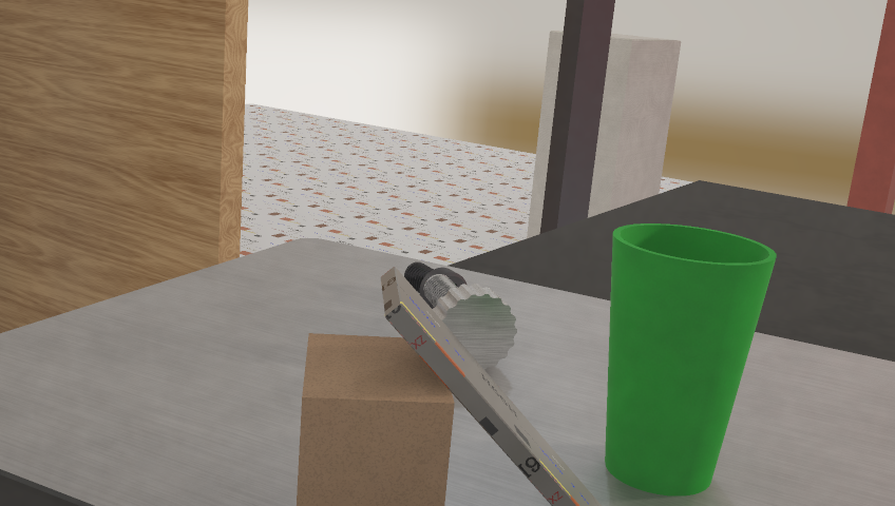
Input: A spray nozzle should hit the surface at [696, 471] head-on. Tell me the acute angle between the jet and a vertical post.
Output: 84°
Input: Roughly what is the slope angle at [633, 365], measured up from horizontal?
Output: 85°
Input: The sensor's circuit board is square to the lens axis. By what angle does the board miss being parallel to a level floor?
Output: 75°
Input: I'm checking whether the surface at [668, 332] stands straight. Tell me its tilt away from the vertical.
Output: 6°
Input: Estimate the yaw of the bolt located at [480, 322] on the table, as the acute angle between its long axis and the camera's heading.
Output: 17°
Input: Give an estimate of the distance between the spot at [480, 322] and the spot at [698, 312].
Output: 172 millimetres
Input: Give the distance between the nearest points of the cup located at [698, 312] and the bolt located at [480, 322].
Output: 100 millimetres
